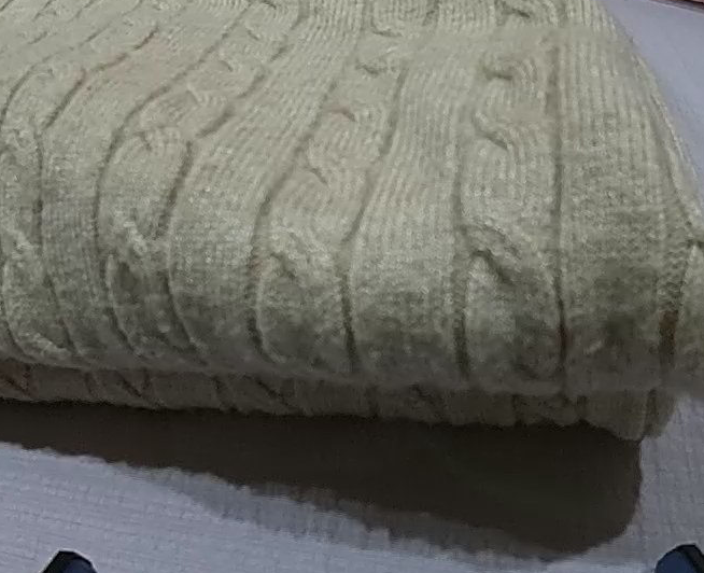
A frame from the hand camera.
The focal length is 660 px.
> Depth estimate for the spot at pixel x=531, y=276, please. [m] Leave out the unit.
0.091
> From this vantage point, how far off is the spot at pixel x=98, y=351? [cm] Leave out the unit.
11.2
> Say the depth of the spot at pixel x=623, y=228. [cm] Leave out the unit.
8.7
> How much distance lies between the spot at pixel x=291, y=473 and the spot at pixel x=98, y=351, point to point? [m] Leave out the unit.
0.044
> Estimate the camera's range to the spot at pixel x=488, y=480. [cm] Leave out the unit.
12.2
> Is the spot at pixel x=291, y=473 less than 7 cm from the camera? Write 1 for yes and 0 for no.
0
